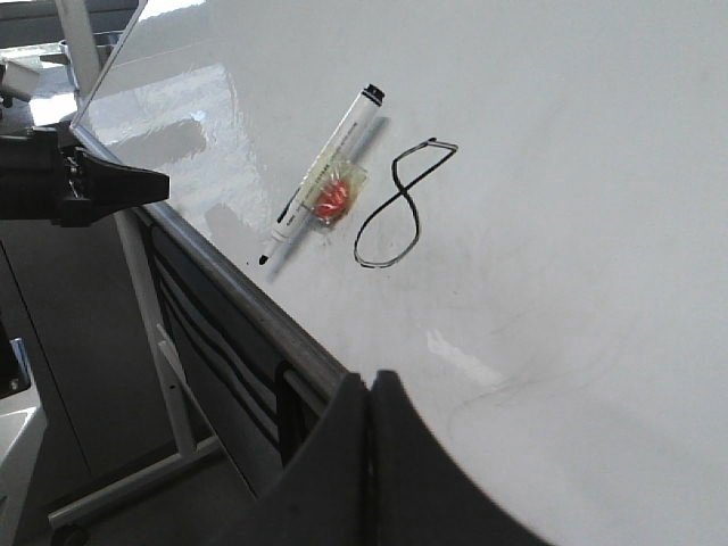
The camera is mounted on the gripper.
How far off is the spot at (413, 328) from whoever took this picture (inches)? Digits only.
11.6
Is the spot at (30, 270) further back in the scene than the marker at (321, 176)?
Yes
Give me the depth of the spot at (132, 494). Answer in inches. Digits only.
52.2
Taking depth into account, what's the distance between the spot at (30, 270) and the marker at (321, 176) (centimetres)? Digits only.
84.8
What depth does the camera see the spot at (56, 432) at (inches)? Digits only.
45.3
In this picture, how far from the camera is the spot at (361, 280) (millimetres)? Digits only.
332
